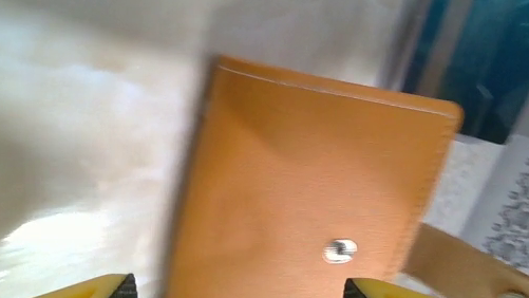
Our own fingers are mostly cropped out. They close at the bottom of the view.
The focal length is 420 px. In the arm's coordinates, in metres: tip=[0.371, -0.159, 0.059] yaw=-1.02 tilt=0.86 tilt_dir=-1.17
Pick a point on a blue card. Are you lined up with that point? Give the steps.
Blue card: at (513, 16)
Going straight down, the gripper lands at: (128, 213)
Offset right in the image ≈ 0.167 m
Offset up in the image ≈ 0.031 m
Image right, in the arm's axes = (cos(yaw), sin(yaw)) = (cos(-1.02), sin(-1.02)) = (0.523, -0.852)
Image up, in the arm's axes = (-sin(yaw), cos(yaw)) = (0.852, 0.523)
Move = offset right × image right + offset up × image up = 0.167 × (0.523, -0.852) + 0.031 × (0.852, 0.523) = (0.114, -0.126) m
Goal = tip + move = (0.371, -0.159) + (0.114, -0.126) = (0.485, -0.285) m
Length of the move = √(0.114² + (-0.126)²) = 0.170 m
Lined up (within 0.02 m)? 0.170 ≥ 0.02, so no
